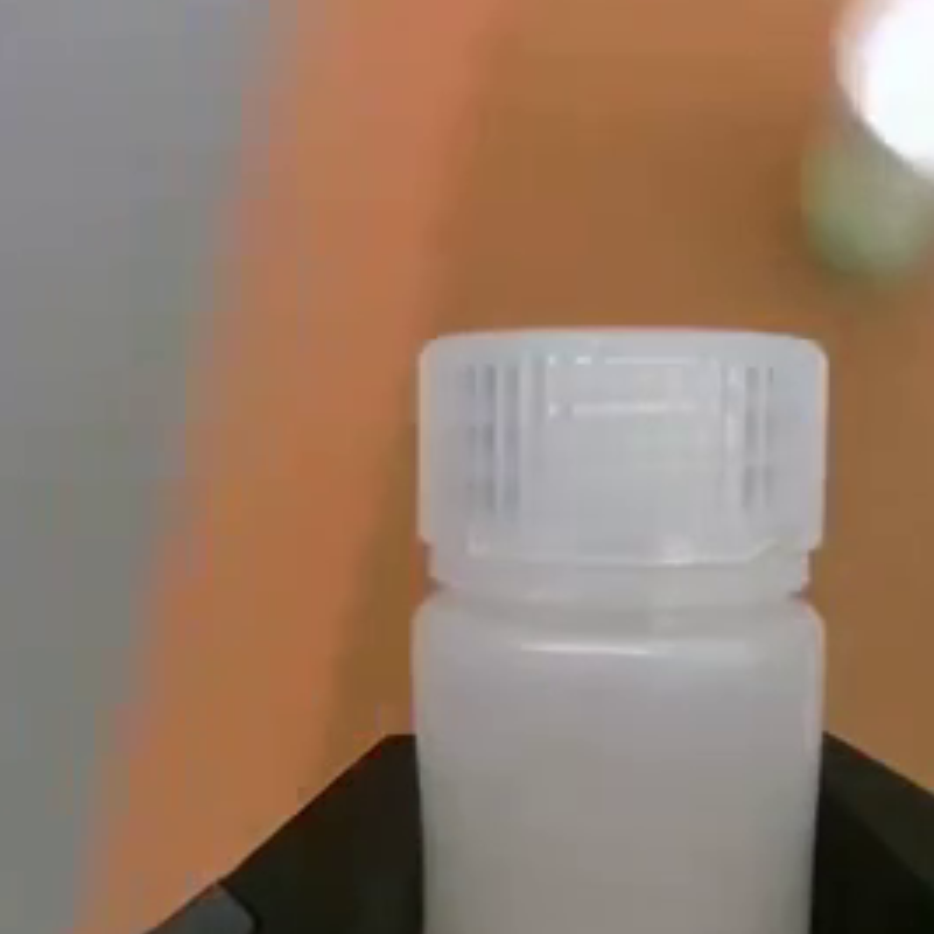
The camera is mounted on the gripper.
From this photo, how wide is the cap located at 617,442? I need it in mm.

17 mm

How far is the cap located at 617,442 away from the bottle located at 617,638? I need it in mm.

14 mm

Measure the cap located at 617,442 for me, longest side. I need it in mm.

32 mm

